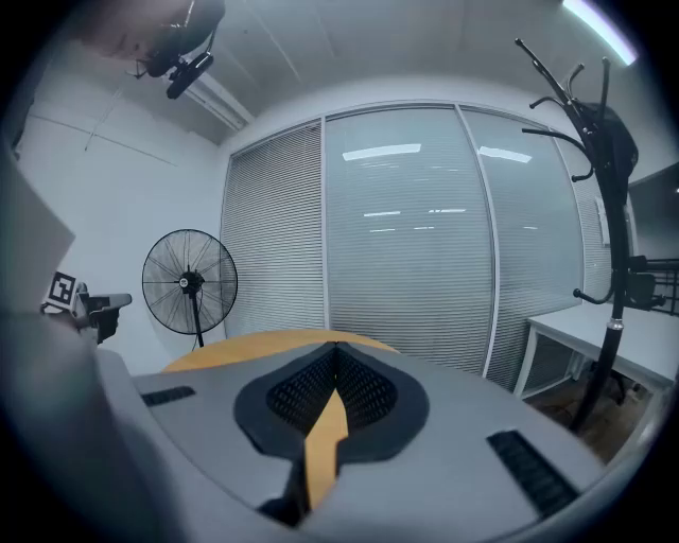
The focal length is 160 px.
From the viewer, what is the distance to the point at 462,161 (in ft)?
2.626

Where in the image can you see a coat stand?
(616,223)

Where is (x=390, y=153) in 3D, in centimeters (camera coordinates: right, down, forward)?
(34.5, -77.7, 92.6)

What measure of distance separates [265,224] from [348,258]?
723 millimetres

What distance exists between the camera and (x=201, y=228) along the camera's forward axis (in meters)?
1.218

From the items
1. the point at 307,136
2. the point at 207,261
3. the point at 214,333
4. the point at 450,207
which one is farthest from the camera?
the point at 214,333

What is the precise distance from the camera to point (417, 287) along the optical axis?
0.900 m

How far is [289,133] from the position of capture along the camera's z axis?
1.141 meters

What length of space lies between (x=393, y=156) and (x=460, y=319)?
1.146 metres

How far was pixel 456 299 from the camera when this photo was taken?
835mm

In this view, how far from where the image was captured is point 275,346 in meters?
0.715

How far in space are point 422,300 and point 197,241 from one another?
5.220ft

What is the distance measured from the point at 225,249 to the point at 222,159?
120.9 centimetres

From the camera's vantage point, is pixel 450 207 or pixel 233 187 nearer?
pixel 450 207

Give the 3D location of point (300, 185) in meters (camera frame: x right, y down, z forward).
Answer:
(-0.294, -0.616, 1.100)

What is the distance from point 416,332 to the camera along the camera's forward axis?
35.35 inches

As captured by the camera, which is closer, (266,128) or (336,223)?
(336,223)

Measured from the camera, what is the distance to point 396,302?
932 millimetres
